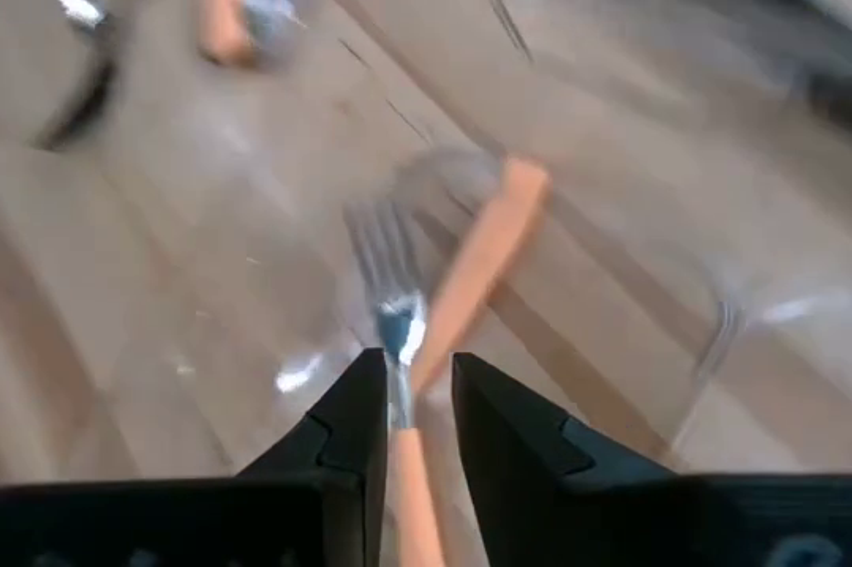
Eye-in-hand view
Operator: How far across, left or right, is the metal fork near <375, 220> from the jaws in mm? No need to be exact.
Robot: It's 14 millimetres to the left.
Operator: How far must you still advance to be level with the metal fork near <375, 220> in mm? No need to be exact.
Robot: That'd be 132 millimetres.
